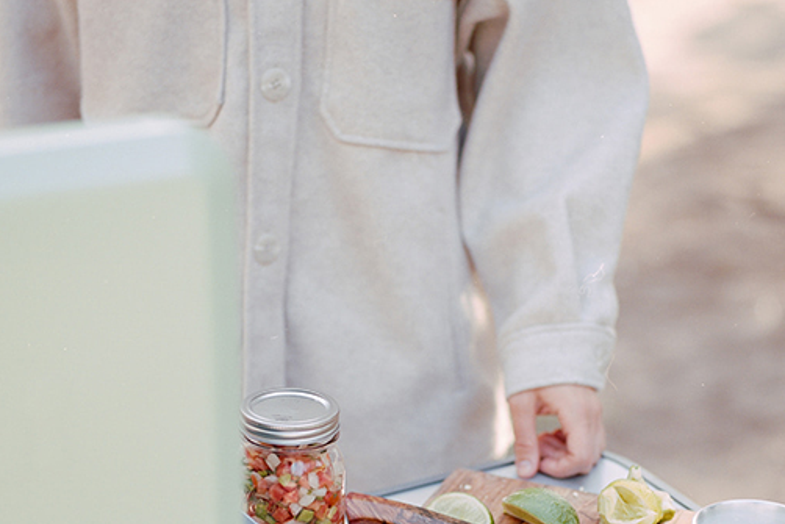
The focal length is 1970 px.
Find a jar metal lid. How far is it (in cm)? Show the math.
Pixel: (290, 418)
Edges: (243, 416), (336, 419)
Span in pixels = √((336 - 243)² + (419 - 416)²) = 93 px
Actual span ≈ 6.8 cm
Depth = focal length × actual span / span in pixels = 1970 × 6.8 / 93 = 144.0 cm
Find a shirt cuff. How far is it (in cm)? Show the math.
Pixel: (557, 357)
Edges: (501, 363), (613, 349)
Span in pixels = √((613 - 501)² + (363 - 349)²) = 113 px
Actual span ≈ 9.6 cm
Depth = focal length × actual span / span in pixels = 1970 × 9.6 / 113 = 167.4 cm
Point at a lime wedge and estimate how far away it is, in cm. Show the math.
Pixel: (632, 506)
Edges: (599, 499), (674, 512)
Span in pixels = √((674 - 599)² + (512 - 499)²) = 76 px
Actual span ≈ 5.9 cm
Depth = focal length × actual span / span in pixels = 1970 × 5.9 / 76 = 152.9 cm
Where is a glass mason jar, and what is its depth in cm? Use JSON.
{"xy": [296, 473], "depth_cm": 143.4}
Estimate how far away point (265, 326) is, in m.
1.73
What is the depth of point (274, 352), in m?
1.74
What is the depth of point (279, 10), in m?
1.62
